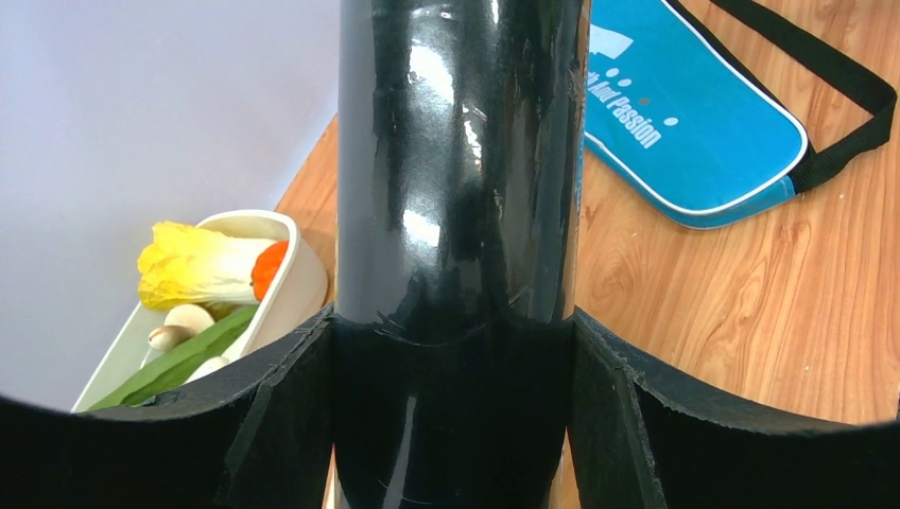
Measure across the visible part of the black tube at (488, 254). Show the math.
Actual size ≈ 5.8 cm
Opposite edges: (338, 251), (573, 256)
Size in pixels = √((573 − 338)² + (256 − 251)²) = 235 px
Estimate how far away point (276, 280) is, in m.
0.445
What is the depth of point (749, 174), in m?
0.309
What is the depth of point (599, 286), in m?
0.352
